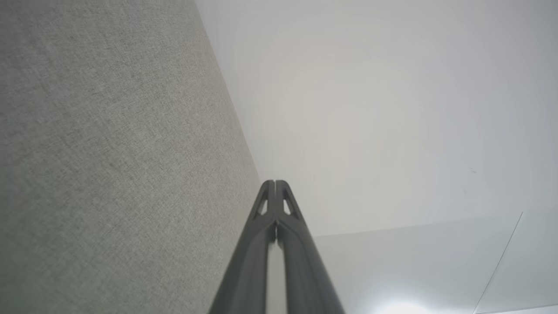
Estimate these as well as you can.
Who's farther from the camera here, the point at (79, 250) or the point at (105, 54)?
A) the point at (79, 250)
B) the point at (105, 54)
B
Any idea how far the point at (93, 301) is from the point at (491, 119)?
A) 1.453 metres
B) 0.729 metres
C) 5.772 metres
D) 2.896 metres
B
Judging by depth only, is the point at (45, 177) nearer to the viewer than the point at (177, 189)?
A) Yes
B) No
A
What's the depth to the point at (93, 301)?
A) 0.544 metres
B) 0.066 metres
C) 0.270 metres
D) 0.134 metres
D
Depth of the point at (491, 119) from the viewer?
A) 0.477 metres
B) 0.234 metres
A
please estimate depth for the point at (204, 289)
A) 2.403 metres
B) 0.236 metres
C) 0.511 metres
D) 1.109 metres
B
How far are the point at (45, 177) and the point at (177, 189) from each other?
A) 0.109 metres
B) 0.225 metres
A
